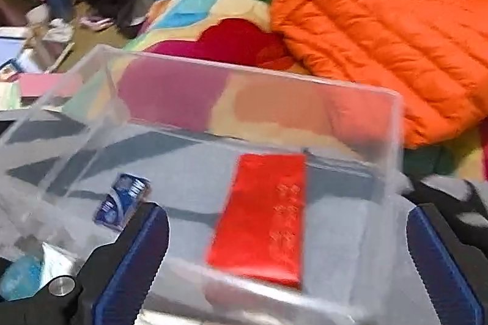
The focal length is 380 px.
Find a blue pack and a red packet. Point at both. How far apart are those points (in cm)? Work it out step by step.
Blue pack: pixel (122, 200), depth ≈ 25.3 cm
Red packet: pixel (265, 219), depth ≈ 23.6 cm
Difference in the image plane ≈ 10.7 cm
Depth difference = 25.3 − 23.6 = 1.7 cm
Straight-line distance = √(difference in the image plane² + depth difference²) = √(10.7² + 1.7²) = 10.8 cm
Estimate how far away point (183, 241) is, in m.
0.243
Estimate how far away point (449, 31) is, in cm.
46.3
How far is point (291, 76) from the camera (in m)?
0.266
